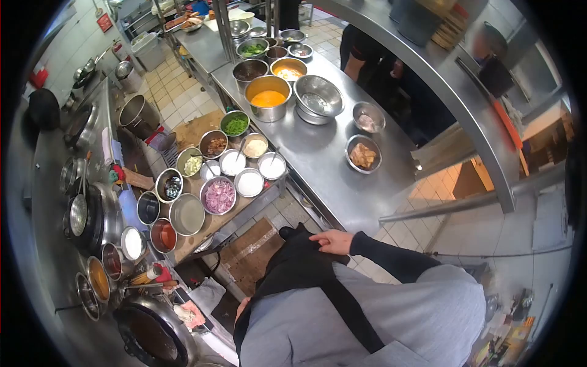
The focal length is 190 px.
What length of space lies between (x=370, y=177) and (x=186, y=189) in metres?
0.88

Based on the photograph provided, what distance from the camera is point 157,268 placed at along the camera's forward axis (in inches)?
24.90

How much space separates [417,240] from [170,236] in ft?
6.72

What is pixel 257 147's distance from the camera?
845mm

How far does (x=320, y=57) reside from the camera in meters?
1.15

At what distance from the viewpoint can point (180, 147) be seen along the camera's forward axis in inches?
64.64

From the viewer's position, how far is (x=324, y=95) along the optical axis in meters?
0.80

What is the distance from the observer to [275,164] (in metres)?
0.82

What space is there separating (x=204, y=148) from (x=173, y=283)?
677 mm

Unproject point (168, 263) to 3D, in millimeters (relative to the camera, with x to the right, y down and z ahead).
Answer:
(-609, 392, 707)

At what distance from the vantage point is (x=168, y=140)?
1427 mm

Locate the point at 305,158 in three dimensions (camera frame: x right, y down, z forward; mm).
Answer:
(51, -105, 791)

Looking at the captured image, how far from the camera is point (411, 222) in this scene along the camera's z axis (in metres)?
1.63

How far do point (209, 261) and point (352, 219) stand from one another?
4.052 feet

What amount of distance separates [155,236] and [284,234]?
952mm

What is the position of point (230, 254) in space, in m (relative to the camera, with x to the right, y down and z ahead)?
(-0.516, 0.576, 1.398)

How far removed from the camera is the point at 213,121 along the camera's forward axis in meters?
1.68

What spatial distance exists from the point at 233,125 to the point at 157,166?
3.967ft
